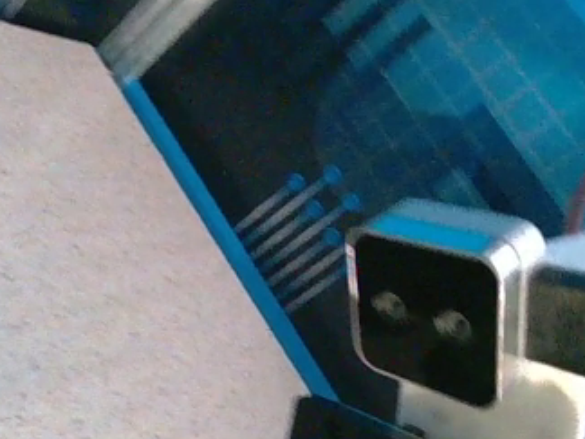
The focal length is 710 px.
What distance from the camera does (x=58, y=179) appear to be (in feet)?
1.988

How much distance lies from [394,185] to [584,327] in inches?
23.27

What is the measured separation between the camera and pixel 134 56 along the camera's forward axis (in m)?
0.862

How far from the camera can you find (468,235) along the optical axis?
0.164 meters

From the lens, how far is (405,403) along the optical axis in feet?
0.661

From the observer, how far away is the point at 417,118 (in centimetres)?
74.1

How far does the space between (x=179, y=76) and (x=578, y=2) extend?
44.5cm

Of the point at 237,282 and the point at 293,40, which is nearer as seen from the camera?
the point at 237,282

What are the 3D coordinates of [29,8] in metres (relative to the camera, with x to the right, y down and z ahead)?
(-0.271, -0.217, 0.730)

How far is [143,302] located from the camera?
0.591 metres

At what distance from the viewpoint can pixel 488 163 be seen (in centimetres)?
71.2

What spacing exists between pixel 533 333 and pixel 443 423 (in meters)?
0.044

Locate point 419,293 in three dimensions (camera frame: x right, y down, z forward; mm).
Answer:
(31, 18, 171)

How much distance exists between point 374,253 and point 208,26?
0.720m

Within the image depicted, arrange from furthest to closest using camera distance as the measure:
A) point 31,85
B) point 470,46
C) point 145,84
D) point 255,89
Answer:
point 145,84 → point 255,89 → point 470,46 → point 31,85

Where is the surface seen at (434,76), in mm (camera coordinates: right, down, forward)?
(143, -144, 733)

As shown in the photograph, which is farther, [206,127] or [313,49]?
[206,127]

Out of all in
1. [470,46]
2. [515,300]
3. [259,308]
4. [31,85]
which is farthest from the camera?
[259,308]

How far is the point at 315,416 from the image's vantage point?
20.3 centimetres

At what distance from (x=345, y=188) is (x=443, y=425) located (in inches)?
23.15

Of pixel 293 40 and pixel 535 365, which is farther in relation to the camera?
pixel 293 40

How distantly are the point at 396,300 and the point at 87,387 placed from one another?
1.181 ft

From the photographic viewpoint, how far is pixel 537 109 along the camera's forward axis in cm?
69.2
